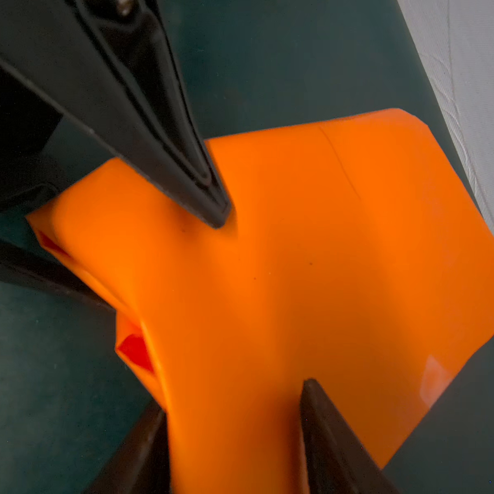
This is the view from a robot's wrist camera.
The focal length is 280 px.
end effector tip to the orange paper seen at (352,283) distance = 0.075 m.
